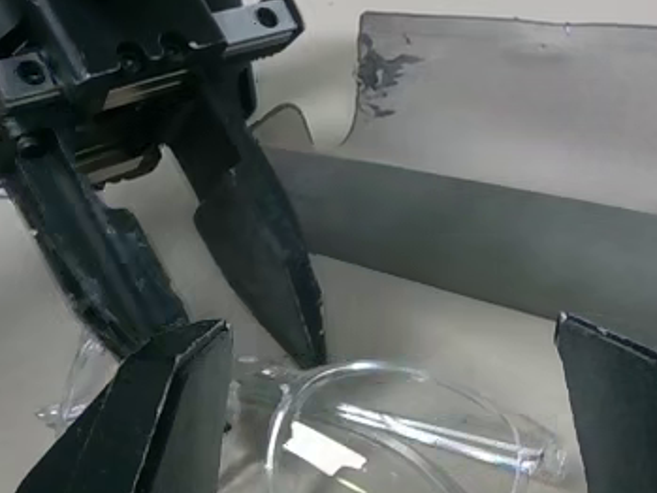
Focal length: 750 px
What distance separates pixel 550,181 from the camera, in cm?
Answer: 25.8 cm.
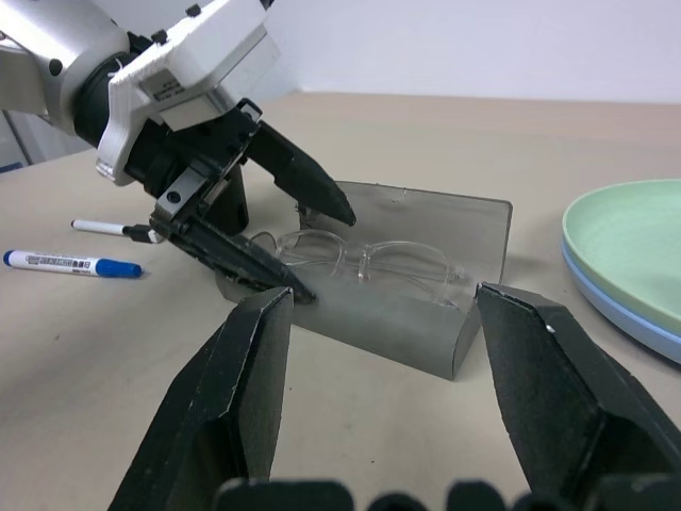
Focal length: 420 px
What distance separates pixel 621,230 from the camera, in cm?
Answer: 27.6 cm.
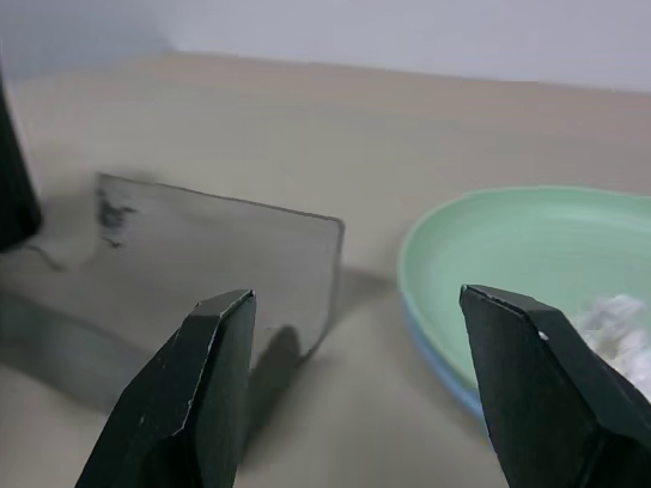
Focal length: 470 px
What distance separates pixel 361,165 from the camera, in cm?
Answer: 37.2 cm.
